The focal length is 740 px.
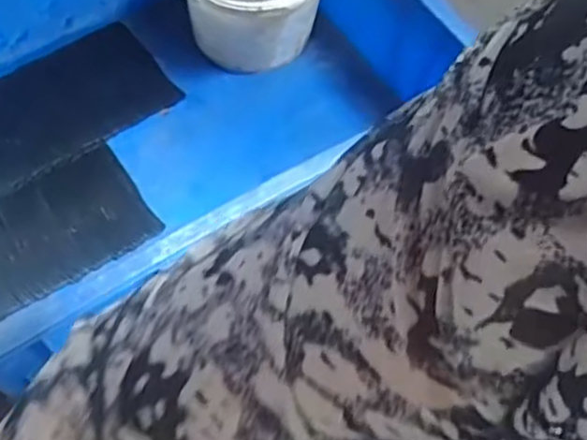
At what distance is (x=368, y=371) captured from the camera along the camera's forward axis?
19.6cm

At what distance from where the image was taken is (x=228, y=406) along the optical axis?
0.731ft

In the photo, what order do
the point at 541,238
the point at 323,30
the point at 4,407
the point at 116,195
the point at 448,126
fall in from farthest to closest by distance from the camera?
the point at 323,30
the point at 116,195
the point at 4,407
the point at 448,126
the point at 541,238

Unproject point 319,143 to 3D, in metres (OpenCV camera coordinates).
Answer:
(0.027, -0.086, 0.832)

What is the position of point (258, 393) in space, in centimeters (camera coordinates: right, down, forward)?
(-1.1, 4.9, 21.5)

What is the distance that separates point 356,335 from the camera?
7.70 inches

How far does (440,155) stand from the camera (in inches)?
7.25

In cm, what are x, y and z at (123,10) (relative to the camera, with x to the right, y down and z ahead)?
(-19.4, -23.8, 80.8)

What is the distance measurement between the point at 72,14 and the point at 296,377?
0.662 metres

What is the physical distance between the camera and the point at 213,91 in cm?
82.4

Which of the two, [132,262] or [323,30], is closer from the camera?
[132,262]

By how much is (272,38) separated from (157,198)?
20.3 cm

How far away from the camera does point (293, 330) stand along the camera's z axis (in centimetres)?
20.7

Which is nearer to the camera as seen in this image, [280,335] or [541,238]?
[541,238]

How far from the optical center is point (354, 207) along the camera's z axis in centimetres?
20.2

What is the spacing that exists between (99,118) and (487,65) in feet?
2.142

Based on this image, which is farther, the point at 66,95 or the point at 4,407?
the point at 66,95

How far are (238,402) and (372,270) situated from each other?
0.199 feet

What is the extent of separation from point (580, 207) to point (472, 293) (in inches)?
1.08

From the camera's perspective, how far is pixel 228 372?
0.722ft

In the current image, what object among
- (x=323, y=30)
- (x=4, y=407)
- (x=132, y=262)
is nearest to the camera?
(x=132, y=262)

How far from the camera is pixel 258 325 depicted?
0.699 feet

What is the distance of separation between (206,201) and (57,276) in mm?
176
